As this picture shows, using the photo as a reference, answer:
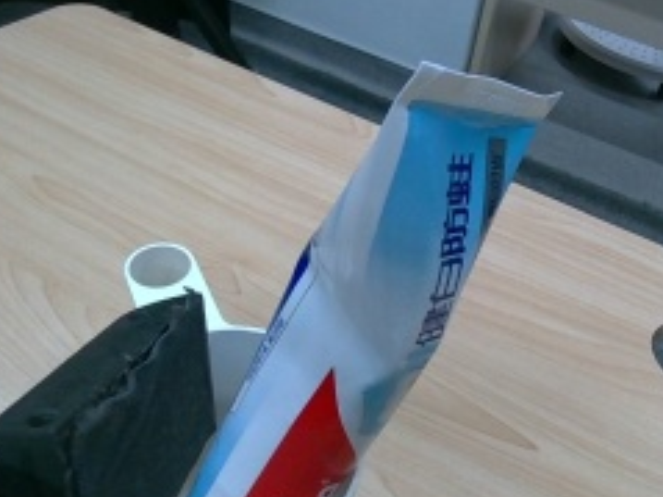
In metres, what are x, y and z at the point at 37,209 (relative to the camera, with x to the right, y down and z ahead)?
(-0.164, -0.021, 0.367)

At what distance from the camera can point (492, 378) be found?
0.977ft

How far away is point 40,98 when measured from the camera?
44.7cm

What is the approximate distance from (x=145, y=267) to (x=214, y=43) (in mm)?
1360

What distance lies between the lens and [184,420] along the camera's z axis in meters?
0.087

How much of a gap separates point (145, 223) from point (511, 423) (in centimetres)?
23.3

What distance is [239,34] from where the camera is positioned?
1721 mm

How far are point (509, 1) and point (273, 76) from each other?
1.997 ft

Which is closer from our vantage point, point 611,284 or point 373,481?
point 373,481

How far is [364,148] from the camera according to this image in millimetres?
434

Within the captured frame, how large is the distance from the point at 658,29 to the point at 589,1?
157 mm

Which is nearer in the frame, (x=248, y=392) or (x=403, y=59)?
(x=248, y=392)

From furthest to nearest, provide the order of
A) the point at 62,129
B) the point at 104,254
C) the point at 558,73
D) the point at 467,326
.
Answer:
1. the point at 558,73
2. the point at 62,129
3. the point at 104,254
4. the point at 467,326

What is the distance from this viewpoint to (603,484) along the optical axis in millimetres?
258

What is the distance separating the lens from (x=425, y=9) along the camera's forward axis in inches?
58.04

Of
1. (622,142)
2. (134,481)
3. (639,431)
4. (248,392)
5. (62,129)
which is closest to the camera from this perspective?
(134,481)

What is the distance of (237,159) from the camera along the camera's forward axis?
1.360ft

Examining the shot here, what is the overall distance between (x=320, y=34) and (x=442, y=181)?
1712 mm

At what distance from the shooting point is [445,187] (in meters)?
0.121

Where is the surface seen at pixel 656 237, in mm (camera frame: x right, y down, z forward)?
(717, -26, 1254)

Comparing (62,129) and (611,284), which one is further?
(62,129)

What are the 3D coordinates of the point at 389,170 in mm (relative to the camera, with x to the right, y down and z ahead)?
(12, -15, 120)

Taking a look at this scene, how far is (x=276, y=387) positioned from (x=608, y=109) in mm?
1734
